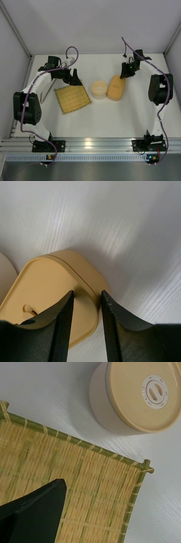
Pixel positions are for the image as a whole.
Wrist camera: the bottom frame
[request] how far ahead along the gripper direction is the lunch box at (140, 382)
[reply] 15 centimeters
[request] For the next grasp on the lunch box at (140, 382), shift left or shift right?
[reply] Right
